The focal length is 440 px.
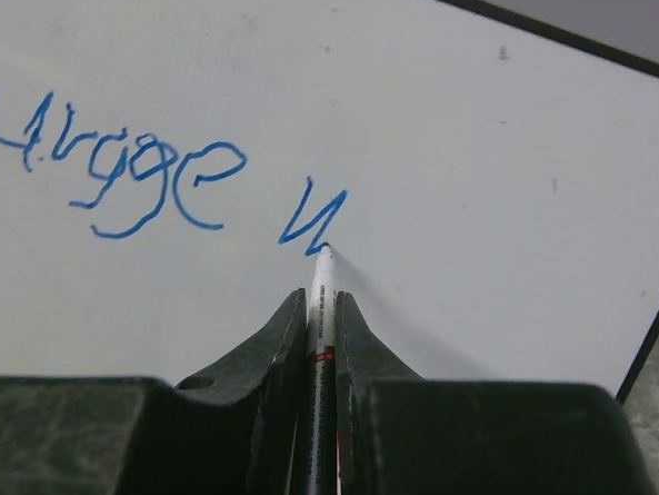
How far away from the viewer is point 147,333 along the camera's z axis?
0.219 meters

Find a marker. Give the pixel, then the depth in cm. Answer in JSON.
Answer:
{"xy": [321, 319], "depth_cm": 13.4}

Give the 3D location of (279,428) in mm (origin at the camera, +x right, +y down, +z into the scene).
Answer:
(-9, 34, 82)

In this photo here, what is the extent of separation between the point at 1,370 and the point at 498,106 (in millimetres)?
275

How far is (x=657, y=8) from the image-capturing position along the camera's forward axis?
0.593 feet

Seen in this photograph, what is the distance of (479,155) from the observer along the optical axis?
0.193 metres

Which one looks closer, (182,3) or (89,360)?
(182,3)

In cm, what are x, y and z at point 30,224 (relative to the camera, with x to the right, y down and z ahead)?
(-14.2, -1.1, 20.8)

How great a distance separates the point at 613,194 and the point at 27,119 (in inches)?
10.50

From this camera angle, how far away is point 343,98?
0.622 feet

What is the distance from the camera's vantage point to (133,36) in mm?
187

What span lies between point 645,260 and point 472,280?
0.081 m

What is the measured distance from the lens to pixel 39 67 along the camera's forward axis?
19.2 centimetres

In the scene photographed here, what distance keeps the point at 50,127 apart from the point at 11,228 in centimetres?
5.3

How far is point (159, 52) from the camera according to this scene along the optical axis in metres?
0.188

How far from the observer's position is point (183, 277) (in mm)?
211
